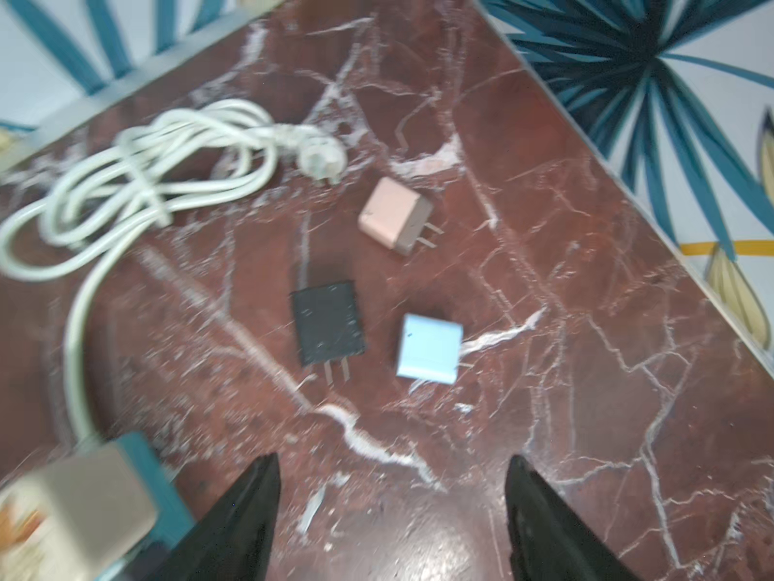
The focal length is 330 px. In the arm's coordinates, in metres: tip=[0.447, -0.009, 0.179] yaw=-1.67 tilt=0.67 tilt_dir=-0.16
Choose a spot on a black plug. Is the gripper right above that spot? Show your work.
Black plug: at (328, 330)
Spot straight below the gripper: (378, 401)
Gap right in the image ≈ -0.037 m
Gap up in the image ≈ 0.048 m
Image right, in the arm's axes = (cos(yaw), sin(yaw)) = (cos(-1.67), sin(-1.67)) = (-0.099, -0.995)
Image up, in the arm's axes = (-sin(yaw), cos(yaw)) = (0.995, -0.099)
Move = gap right · image right + gap up · image up = -0.037 · (-0.099, -0.995) + 0.048 · (0.995, -0.099) = (0.051, 0.032) m
Goal = tip + move = (0.447, -0.009) + (0.051, 0.032) = (0.498, 0.023) m
Distance to move = √(0.051² + 0.032²) = 0.060 m
Lined up (within 0.02 m)? 0.060 ≥ 0.02, so no
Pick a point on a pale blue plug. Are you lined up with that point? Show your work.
Pale blue plug: at (427, 349)
Spot straight below the gripper: (378, 401)
Gap right in the image ≈ 0.035 m
Gap up in the image ≈ 0.037 m
Image right, in the arm's axes = (cos(yaw), sin(yaw)) = (cos(-1.67), sin(-1.67)) = (-0.099, -0.995)
Image up, in the arm's axes = (-sin(yaw), cos(yaw)) = (0.995, -0.099)
Move = gap right · image right + gap up · image up = 0.035 · (-0.099, -0.995) + 0.037 · (0.995, -0.099) = (0.033, -0.038) m
Goal = tip + move = (0.447, -0.009) + (0.033, -0.038) = (0.480, -0.047) m
Distance to move = √(0.033² + (-0.038)²) = 0.050 m
Lined up (within 0.02 m)? 0.050 ≥ 0.02, so no
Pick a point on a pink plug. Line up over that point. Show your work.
Pink plug: at (394, 216)
Spot straight below the gripper: (378, 401)
Gap right in the image ≈ 0.009 m
Gap up in the image ≈ 0.129 m
Image right, in the arm's axes = (cos(yaw), sin(yaw)) = (cos(-1.67), sin(-1.67)) = (-0.099, -0.995)
Image up, in the arm's axes = (-sin(yaw), cos(yaw)) = (0.995, -0.099)
Move = gap right · image right + gap up · image up = 0.009 · (-0.099, -0.995) + 0.129 · (0.995, -0.099) = (0.127, -0.022) m
Goal = tip + move = (0.447, -0.009) + (0.127, -0.022) = (0.574, -0.031) m
Distance to move = √(0.127² + (-0.022)²) = 0.129 m
Already lined up (within 0.02 m)? 0.129 ≥ 0.02, so no
